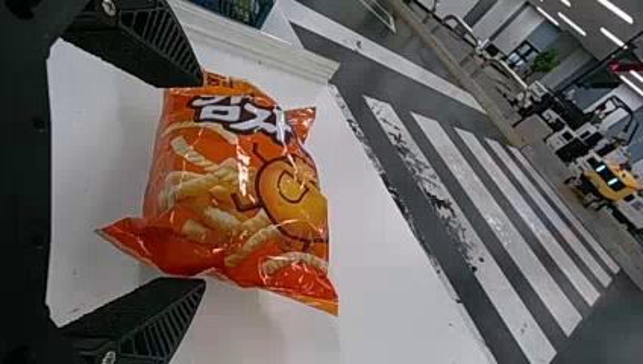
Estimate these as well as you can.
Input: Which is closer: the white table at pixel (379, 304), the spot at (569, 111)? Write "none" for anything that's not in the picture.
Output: white table at pixel (379, 304)
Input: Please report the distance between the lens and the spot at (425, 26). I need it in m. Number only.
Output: 7.19
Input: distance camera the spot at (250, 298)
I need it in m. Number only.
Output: 0.27
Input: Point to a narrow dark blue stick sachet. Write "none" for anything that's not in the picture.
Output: none
